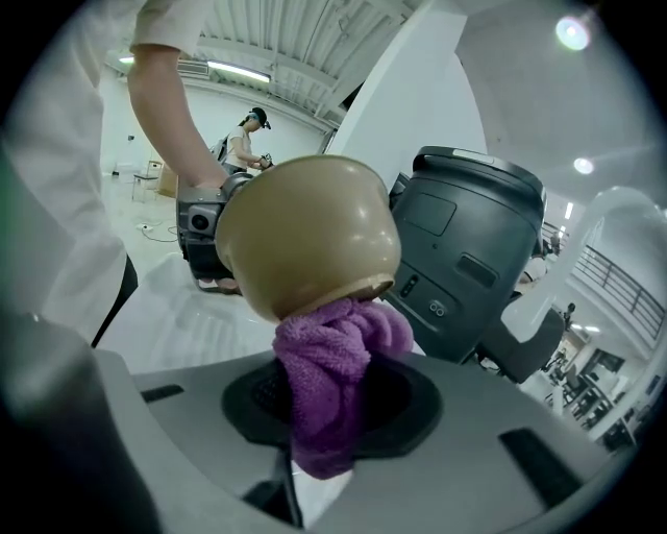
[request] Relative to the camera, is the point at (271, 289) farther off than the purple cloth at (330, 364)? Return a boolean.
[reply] true
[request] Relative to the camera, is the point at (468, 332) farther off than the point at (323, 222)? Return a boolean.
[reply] true
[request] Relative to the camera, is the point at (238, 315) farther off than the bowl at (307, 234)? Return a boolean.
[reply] true
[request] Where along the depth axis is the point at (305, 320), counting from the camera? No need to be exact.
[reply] The camera is 3 inches from the point at (305, 320).
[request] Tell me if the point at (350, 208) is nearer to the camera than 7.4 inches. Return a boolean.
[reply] true
